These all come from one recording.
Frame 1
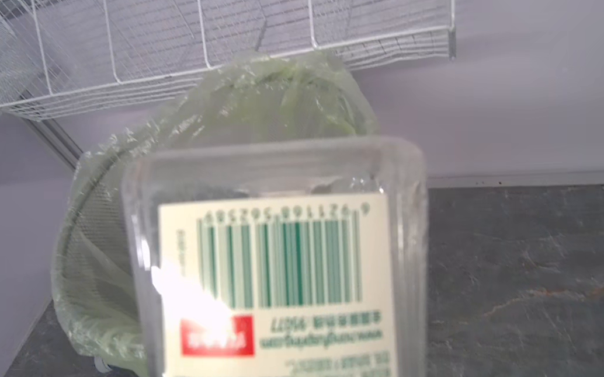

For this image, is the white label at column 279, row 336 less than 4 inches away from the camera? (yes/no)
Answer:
yes
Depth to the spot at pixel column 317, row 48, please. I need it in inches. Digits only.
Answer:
13.3
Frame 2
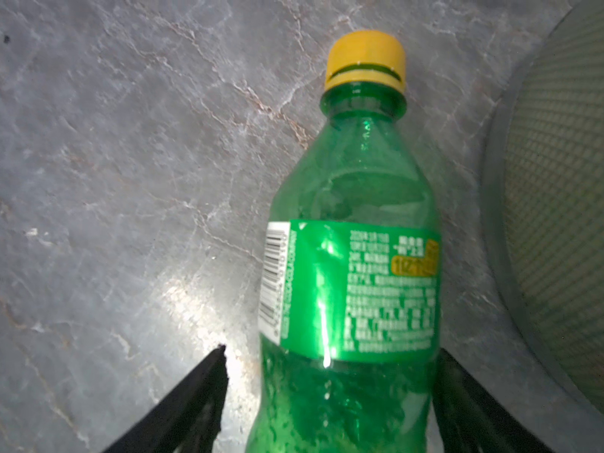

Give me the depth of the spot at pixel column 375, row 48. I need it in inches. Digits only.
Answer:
3.2
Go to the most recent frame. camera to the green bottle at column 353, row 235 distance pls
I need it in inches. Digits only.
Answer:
2.5
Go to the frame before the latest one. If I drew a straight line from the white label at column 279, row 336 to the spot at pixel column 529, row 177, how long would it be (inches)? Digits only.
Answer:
23.8
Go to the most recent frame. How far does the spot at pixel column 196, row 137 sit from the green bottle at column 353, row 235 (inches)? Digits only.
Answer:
4.3
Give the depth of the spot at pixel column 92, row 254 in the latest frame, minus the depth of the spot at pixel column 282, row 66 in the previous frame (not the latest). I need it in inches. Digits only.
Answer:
-8.4
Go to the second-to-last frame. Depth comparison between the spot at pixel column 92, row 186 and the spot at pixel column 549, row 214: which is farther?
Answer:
spot at pixel column 549, row 214
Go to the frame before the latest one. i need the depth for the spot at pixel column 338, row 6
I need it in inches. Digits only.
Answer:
19.4
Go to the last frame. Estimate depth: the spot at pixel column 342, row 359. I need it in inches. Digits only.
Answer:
2.4
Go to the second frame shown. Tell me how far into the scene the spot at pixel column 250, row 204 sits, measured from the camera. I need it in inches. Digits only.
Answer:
5.1
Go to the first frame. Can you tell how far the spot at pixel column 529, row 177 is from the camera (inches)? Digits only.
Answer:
22.3
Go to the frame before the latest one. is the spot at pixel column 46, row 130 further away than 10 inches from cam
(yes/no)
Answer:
yes
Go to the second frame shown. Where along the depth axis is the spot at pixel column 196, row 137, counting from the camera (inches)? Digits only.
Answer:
5.4
